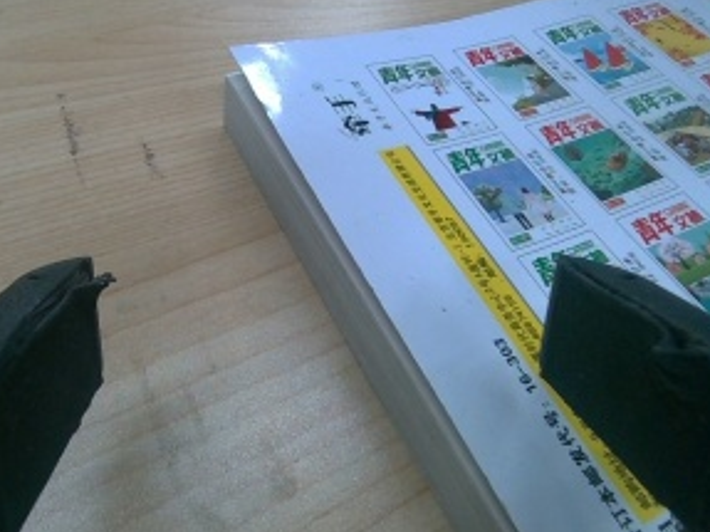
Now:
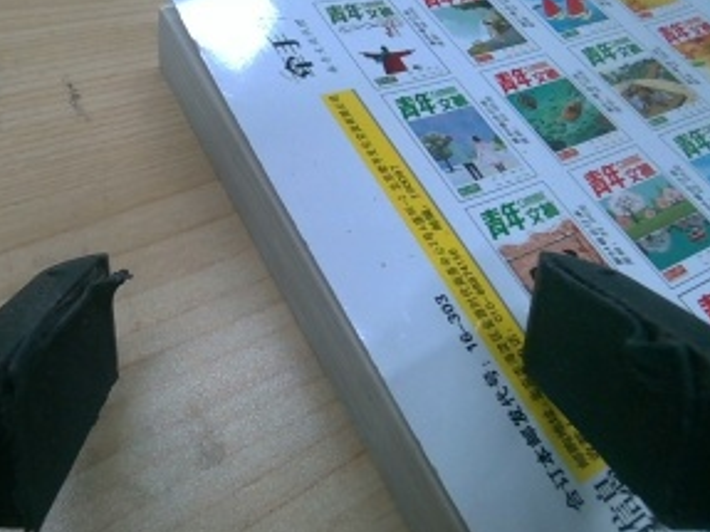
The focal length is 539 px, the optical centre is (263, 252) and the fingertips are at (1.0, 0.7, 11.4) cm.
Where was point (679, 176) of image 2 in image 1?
out of view
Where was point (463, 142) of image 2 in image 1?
[513, 193]
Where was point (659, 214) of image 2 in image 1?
[709, 260]
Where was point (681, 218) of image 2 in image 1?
out of view
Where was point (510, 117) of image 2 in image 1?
[557, 169]
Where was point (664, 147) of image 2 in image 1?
out of view
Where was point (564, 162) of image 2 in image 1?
[611, 211]
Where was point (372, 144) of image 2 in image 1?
[427, 197]
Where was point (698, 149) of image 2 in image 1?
out of view
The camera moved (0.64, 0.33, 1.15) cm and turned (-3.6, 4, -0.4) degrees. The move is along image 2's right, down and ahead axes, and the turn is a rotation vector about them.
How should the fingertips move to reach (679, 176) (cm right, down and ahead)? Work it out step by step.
Same point in image 1: out of view, so can't triangulate
Depth ≈ 13.6 cm
Right of the camera = (x − centre x) × depth / focal length = (679 − 263) × 13.6 / 539 = 10.5 cm
Down from the camera = (y − centre y) × depth / focal length = (176 − 252) × 13.6 / 539 = -1.9 cm
From the fingertips = (right, down, depth) − fingertips = (10.5, -1.9, 13.6) − (1.0, 0.7, 11.4) = (9.5, -2.6, 2.2) cm
Between the fingers? no
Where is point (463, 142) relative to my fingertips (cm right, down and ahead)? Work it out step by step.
Same point in image 1: (513, 193)
Lens distortion: small, but the shift is too small to rely on once the turn is undone
Depth ≈ 13.0 cm
Right of the camera = (x − centre x) × depth / focal length = (463 − 263) × 13.0 / 539 = 4.8 cm
Down from the camera = (y − centre y) × depth / focal length = (142 − 252) × 13.0 / 539 = -2.7 cm
From the fingertips = (right, down, depth) − fingertips = (4.8, -2.7, 13.0) − (1.0, 0.7, 11.4) = (3.8, -3.4, 1.6) cm
Between the fingers? no
